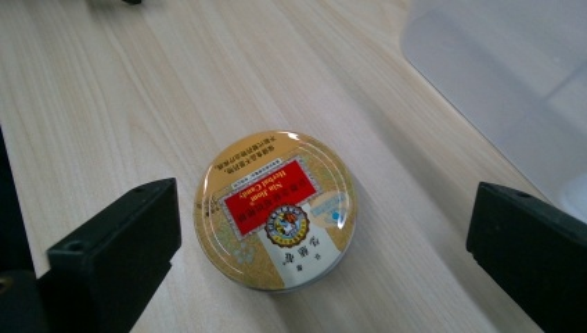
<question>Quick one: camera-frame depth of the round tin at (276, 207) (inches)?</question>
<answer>It's 5.1 in away.</answer>
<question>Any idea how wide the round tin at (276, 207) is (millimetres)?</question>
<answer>Around 69 mm, I'd say.</answer>
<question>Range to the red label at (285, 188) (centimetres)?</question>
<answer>That's 13.2 cm.</answer>
